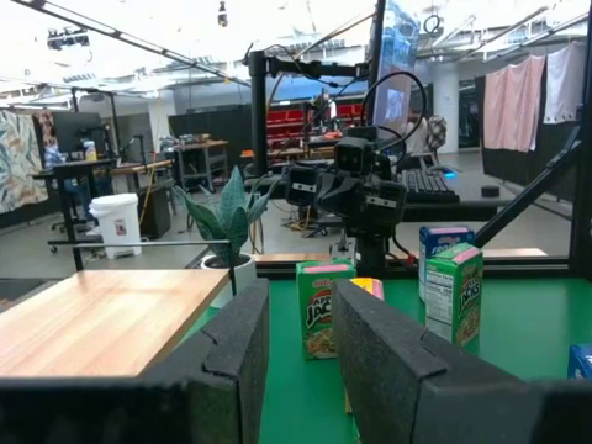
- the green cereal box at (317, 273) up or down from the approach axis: down
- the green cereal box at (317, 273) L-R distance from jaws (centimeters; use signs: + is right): 5.4
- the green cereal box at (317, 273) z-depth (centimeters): 49.7
